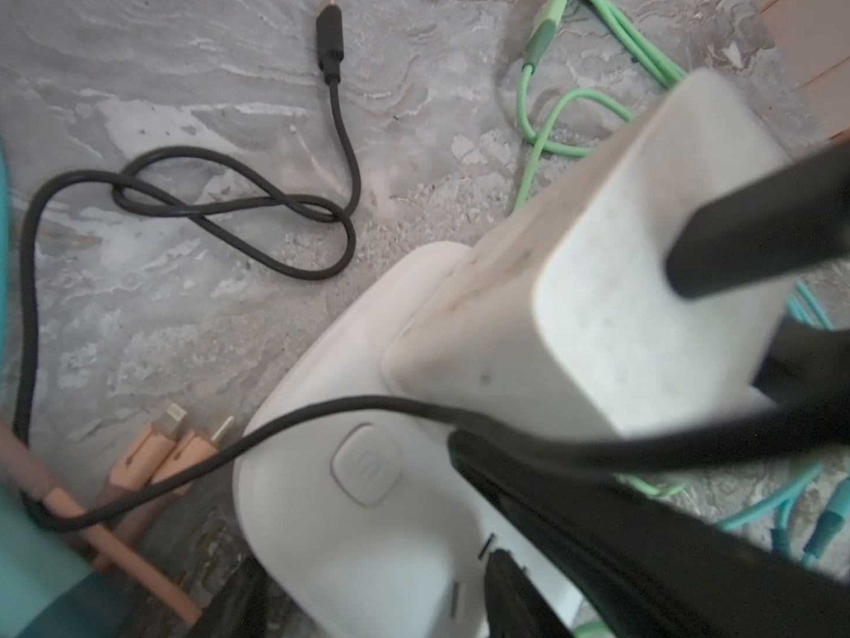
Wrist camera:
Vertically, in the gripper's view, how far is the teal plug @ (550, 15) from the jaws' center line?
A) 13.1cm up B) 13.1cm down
A) 13.1cm up
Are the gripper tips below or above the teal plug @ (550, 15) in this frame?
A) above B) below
B) below
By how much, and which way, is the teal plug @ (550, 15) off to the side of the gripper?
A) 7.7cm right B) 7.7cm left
A) 7.7cm right
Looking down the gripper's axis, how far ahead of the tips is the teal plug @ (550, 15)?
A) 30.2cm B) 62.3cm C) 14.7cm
C) 14.7cm
